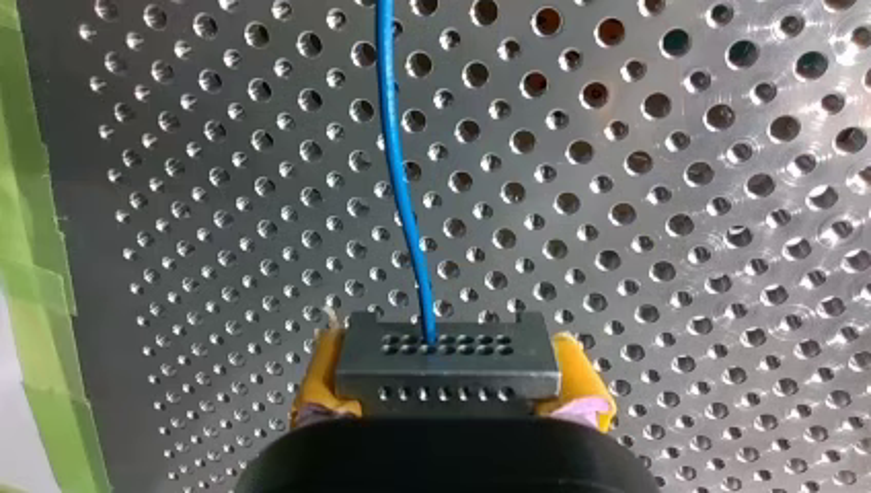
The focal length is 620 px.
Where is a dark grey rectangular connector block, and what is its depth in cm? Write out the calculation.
Position in the image: (475, 374)
Edges: (340, 363), (557, 365)
Span in the image = sqrt((557 - 340)**2 + (365 - 363)**2) = 217 px
Physical span ~ 4.0 cm
Depth = focal length * physical span / span in the image = 620 * 4.0 / 217 = 11.4 cm
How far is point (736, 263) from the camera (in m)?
0.225
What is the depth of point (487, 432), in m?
0.081
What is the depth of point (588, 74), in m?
0.203
